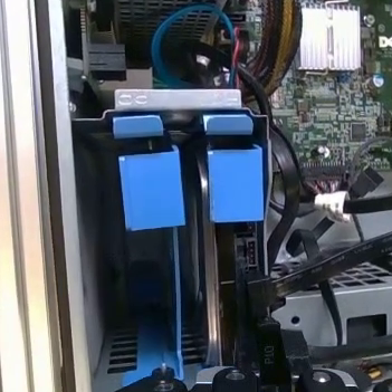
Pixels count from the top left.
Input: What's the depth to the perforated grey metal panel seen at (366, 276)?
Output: About 24.8 cm
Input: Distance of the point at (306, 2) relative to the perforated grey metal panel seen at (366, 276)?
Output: About 18.3 cm
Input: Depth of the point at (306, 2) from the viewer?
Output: About 29.3 cm
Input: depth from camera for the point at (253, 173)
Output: About 15.8 cm
